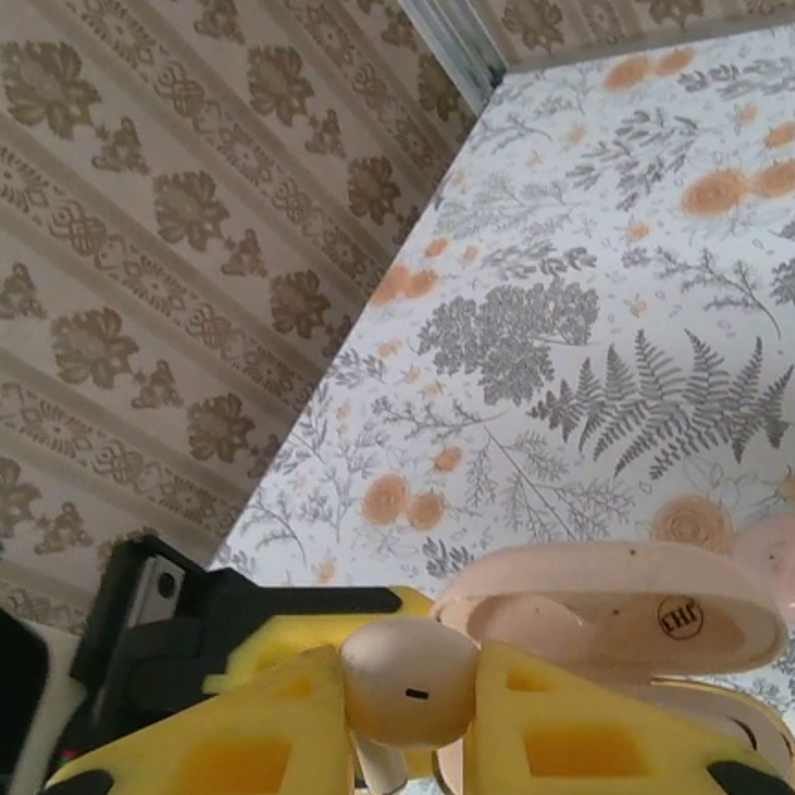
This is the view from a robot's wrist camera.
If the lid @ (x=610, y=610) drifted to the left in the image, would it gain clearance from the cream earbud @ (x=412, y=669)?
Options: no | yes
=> no
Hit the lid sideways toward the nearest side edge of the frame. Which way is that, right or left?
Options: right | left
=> right
